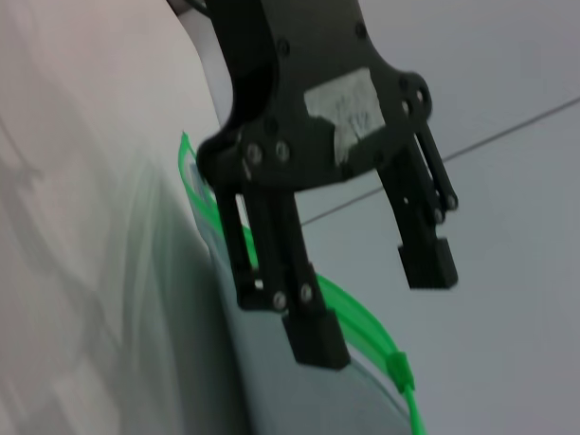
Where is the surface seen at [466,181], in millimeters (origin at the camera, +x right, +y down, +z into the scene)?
(161, -33, 524)

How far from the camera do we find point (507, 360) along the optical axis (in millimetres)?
450

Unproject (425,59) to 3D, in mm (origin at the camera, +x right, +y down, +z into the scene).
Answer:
(141, -166, 602)

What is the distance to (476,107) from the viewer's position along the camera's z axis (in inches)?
21.99

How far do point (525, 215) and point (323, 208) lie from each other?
17.6 centimetres

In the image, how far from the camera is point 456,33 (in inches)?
23.55

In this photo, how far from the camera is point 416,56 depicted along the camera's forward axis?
23.86 inches

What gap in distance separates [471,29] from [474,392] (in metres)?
0.36

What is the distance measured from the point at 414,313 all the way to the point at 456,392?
0.227 feet

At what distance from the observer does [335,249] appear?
51.5 centimetres

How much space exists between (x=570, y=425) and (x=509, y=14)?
394 mm

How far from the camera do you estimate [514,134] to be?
530 millimetres

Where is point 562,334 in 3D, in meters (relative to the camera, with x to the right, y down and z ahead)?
(0.211, 0.090, 0.446)

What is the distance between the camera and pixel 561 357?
43.9cm

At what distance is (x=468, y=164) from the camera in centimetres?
53.1

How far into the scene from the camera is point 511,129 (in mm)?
534

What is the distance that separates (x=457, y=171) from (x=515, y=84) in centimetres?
10.7

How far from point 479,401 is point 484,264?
111mm
